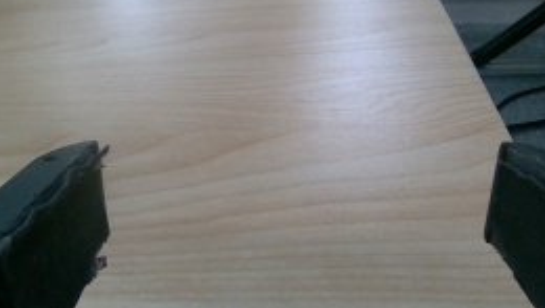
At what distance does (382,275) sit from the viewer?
14.8cm

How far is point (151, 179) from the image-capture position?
18.9cm

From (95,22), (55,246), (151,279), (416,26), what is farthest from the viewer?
(95,22)

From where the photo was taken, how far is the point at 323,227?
0.538ft

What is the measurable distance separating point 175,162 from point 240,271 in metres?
0.06

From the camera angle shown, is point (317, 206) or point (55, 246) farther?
point (317, 206)

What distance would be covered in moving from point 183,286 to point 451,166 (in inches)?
4.41

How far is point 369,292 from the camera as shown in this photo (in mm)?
144

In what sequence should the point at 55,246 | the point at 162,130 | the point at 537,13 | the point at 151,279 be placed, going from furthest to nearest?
the point at 537,13 > the point at 162,130 > the point at 151,279 > the point at 55,246

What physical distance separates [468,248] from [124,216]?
0.12m

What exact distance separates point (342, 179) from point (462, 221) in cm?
4.5

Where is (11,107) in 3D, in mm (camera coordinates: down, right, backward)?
(-25, -140, -237)

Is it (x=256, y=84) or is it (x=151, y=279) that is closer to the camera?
(x=151, y=279)

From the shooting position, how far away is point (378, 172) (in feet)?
0.60

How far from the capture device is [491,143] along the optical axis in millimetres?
192

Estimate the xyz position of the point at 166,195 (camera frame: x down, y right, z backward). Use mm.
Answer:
(17, -42, -181)

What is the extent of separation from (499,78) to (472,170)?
137.7 centimetres

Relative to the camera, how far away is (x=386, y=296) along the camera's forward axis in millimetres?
142

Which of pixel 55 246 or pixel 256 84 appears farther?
pixel 256 84

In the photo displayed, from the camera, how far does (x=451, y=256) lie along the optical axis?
152mm

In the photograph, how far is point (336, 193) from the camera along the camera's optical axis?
0.576 ft

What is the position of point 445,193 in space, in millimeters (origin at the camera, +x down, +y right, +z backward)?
(15, 64, -172)

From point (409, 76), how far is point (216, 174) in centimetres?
11.4
